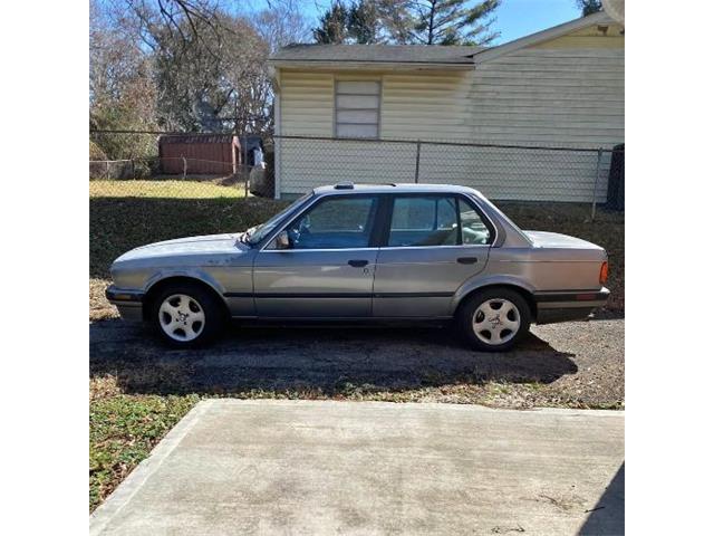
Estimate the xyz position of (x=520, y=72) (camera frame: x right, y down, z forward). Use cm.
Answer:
(367, -440, 1297)

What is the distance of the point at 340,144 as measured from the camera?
13148mm

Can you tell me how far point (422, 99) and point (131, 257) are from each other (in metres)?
9.30

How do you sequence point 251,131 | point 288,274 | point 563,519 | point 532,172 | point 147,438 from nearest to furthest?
point 563,519 < point 147,438 < point 288,274 < point 532,172 < point 251,131

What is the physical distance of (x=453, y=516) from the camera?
284 cm

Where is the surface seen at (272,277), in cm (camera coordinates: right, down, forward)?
(-76, 9, 523)

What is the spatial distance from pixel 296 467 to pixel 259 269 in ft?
7.63

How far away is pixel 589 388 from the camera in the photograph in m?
4.76

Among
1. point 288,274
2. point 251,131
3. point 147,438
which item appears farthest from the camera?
point 251,131

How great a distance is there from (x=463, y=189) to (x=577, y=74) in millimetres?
9076

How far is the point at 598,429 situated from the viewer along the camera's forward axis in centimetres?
389

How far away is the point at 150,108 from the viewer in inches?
1107

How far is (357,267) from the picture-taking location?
522 centimetres

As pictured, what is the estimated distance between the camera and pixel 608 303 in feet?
25.0

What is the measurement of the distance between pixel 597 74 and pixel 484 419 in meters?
11.3

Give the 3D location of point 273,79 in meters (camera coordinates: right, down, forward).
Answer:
(-1.95, -4.40, 13.51)

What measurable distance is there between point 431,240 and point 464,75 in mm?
8778

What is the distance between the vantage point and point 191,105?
4209cm

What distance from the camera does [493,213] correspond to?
5.37 metres

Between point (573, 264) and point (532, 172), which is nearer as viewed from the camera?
point (573, 264)

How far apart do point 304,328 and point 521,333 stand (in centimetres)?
220

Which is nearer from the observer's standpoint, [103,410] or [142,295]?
[103,410]

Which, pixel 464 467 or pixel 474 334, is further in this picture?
pixel 474 334
